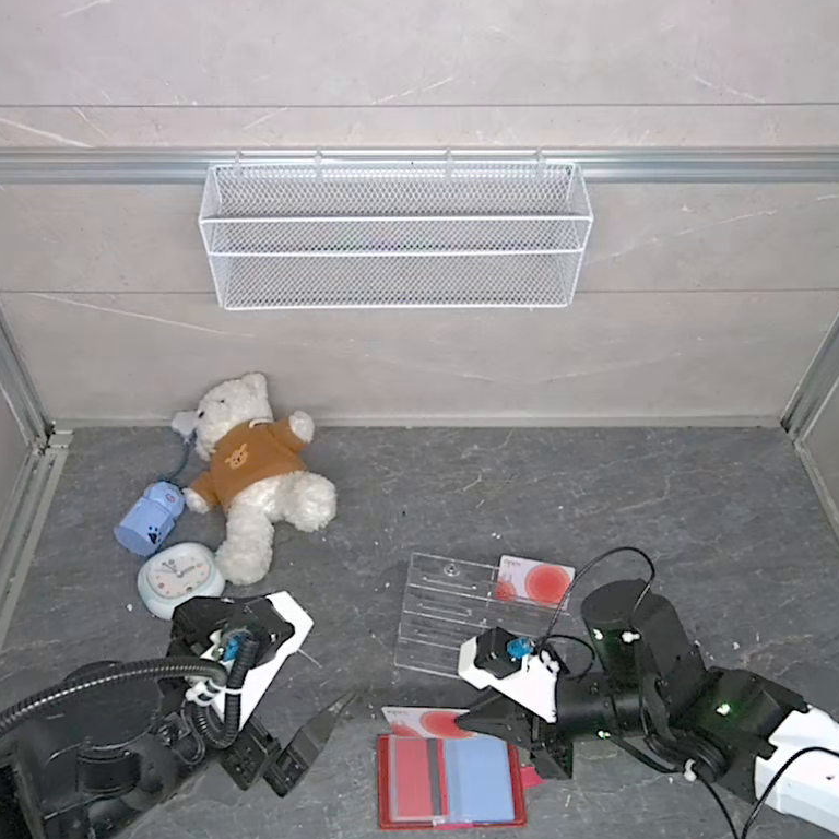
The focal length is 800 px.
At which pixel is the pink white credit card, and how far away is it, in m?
(518, 579), 0.937 m
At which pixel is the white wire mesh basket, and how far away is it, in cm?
(328, 245), 90.2 cm
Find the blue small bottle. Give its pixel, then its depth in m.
(145, 527), 1.046 m
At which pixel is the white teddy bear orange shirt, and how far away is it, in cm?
(251, 465), 107.2 cm
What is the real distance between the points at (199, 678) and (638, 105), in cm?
78.8
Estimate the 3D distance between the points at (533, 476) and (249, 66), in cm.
64.9
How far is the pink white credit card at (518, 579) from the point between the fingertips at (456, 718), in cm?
24.2
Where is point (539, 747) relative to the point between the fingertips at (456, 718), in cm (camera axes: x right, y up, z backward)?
5.8, 0.3, 9.6
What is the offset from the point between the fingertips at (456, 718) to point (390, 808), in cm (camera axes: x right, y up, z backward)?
-6.0, -13.0, -11.7
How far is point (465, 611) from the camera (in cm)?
96.8
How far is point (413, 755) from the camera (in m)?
0.899
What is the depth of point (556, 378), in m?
1.202
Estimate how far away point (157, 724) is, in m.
0.442
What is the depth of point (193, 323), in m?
1.130
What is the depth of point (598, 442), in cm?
122.0
